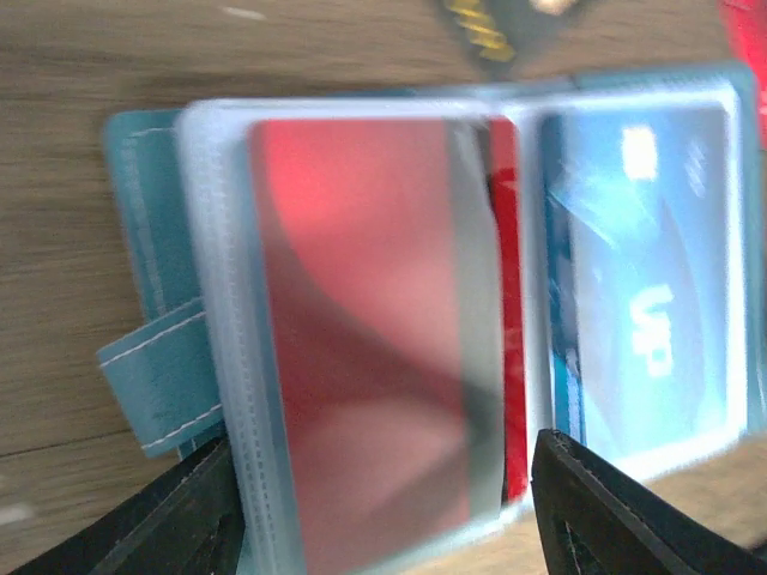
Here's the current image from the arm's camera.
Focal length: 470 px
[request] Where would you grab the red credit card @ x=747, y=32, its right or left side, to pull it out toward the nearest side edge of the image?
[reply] Right
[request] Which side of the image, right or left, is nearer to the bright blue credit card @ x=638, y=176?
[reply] Right
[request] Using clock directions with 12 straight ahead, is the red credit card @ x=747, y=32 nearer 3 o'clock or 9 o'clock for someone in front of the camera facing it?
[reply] 9 o'clock
